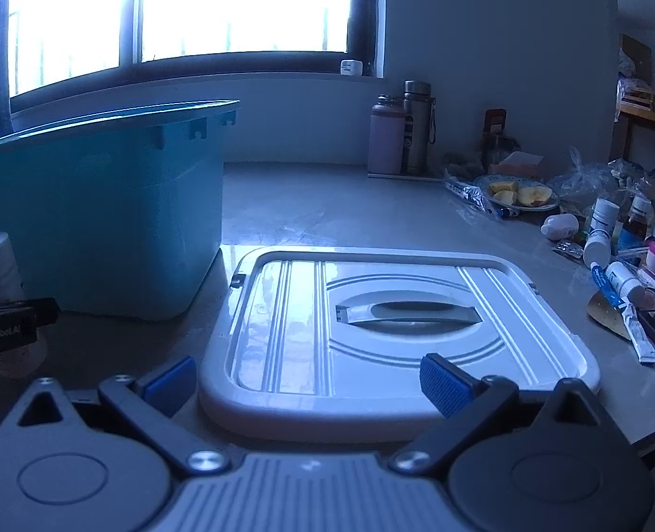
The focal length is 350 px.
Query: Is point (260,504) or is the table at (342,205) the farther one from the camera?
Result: The table at (342,205).
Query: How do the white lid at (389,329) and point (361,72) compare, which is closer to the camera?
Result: The white lid at (389,329).
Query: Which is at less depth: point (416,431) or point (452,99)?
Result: Point (416,431).
